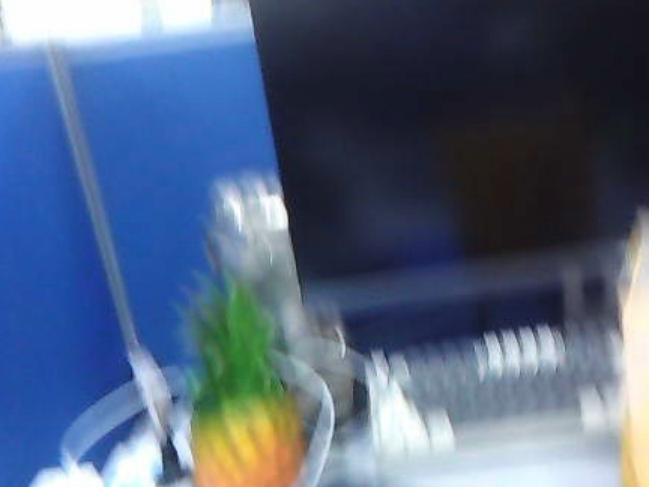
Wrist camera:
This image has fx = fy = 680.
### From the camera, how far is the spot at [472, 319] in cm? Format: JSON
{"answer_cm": 79.4}

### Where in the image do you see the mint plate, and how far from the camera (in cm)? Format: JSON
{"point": null, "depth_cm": null}

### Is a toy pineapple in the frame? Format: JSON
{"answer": true}

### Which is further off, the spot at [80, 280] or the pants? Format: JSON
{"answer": null}

